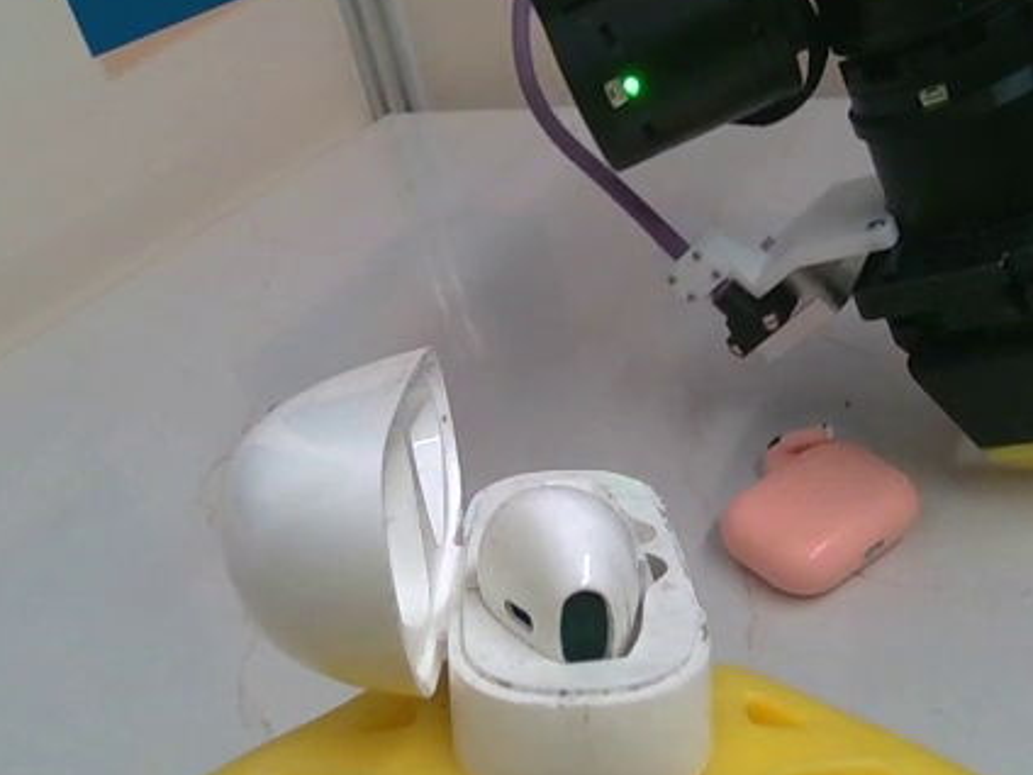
Q: For a two-finger grasp, how wide is the pink charging case at pixel (829, 505)? Round it.
A: 0.04 m
Q: What's the depth of the pink charging case at pixel (829, 505) in this frame? Round it.
A: 0.30 m
